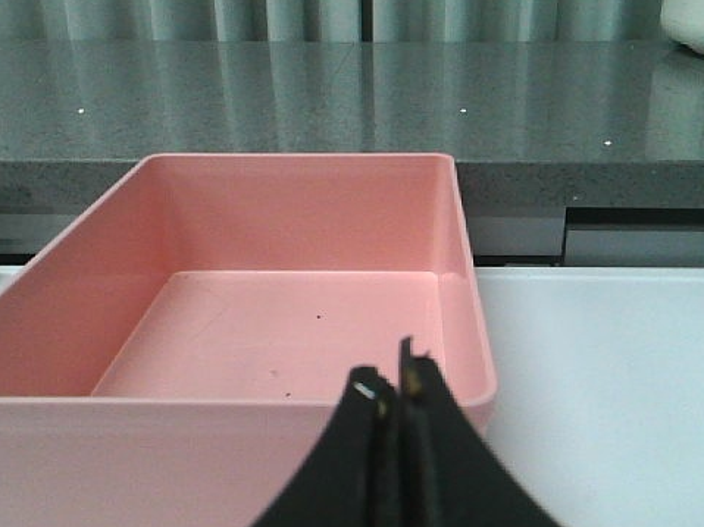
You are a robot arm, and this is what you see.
The camera sees the surface at column 55, row 282 at a depth of 42.0 cm.
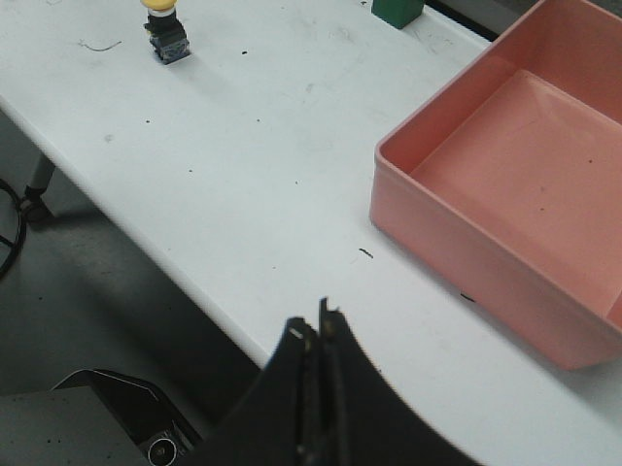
The camera sees the surface at column 200, row 116 at a depth of 51.6 cm.
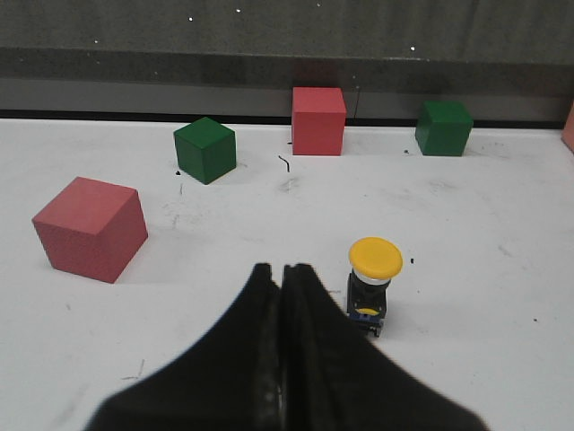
The camera sees the surface at column 421, row 346 at a depth of 34.0 cm.
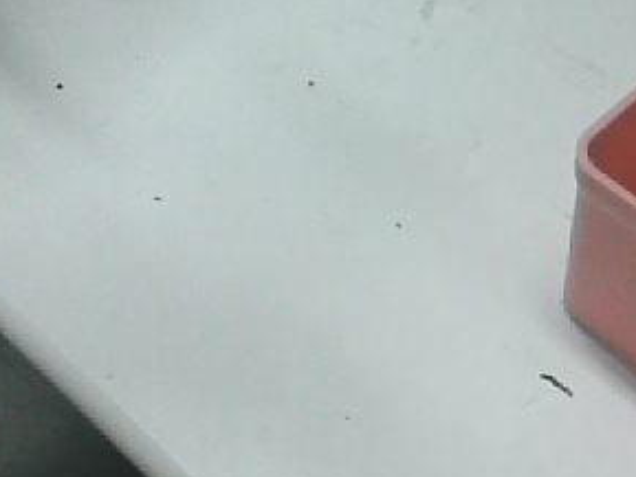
The camera sees the surface at column 157, row 56 at a depth of 54.1 cm.
